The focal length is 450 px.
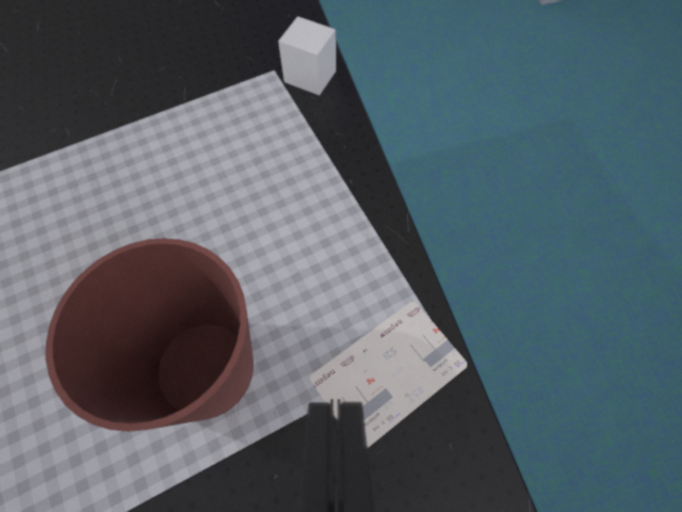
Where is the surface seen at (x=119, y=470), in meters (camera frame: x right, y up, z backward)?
(-0.127, -0.123, -0.261)

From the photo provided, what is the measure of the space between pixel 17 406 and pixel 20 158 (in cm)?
19.4

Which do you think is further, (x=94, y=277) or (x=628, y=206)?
(x=628, y=206)

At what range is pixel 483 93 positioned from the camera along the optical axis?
1.194 metres

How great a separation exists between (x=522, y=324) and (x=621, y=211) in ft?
1.254

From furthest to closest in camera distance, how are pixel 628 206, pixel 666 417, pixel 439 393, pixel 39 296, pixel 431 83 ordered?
pixel 431 83
pixel 628 206
pixel 666 417
pixel 39 296
pixel 439 393

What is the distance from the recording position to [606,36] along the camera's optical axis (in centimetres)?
128.6

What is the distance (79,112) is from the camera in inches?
14.80

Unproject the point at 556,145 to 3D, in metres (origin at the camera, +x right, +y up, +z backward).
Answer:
(0.533, 0.272, -1.122)

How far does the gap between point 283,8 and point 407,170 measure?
2.274ft

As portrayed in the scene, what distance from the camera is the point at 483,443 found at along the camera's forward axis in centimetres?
26.9

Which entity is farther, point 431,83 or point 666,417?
point 431,83

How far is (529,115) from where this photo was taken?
116.2 centimetres

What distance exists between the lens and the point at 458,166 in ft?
3.589

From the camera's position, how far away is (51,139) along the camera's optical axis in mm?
364

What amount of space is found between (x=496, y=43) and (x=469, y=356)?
4.055ft

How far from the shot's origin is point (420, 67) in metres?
1.233
